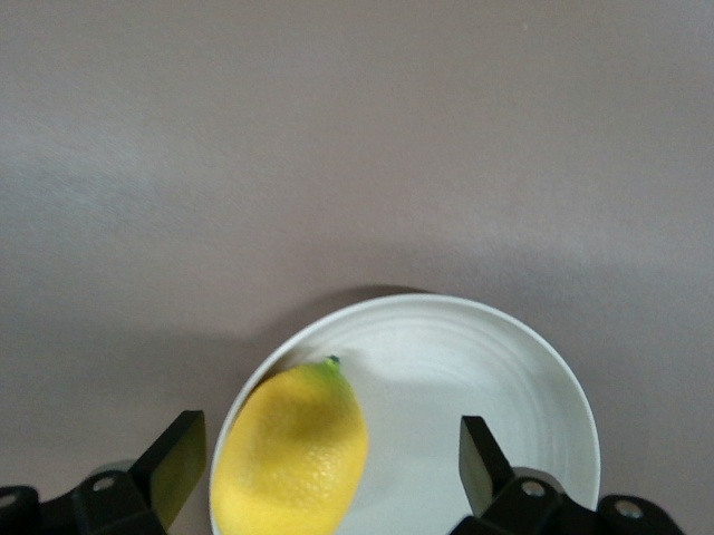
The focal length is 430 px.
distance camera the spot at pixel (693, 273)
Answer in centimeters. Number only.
25.4
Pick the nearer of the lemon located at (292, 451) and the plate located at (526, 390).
lemon
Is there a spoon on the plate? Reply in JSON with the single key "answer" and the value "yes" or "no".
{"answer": "no"}
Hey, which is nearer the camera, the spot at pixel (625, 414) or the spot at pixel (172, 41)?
spot at pixel (172, 41)
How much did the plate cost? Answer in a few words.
Can't tell from the photo.
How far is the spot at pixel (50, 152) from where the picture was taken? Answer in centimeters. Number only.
20.8
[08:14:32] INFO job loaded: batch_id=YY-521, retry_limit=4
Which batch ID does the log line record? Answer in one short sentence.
The batch ID is YY-521.
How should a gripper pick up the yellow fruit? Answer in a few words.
Gently, without squeezing too hard.
